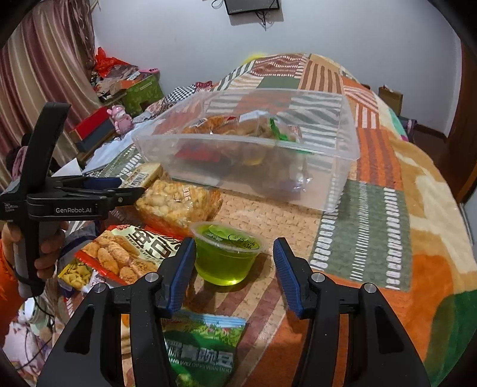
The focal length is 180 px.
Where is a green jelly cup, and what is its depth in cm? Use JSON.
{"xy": [228, 253], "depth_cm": 10.9}
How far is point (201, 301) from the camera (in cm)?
12.3
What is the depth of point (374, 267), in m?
0.110
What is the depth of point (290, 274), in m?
0.080
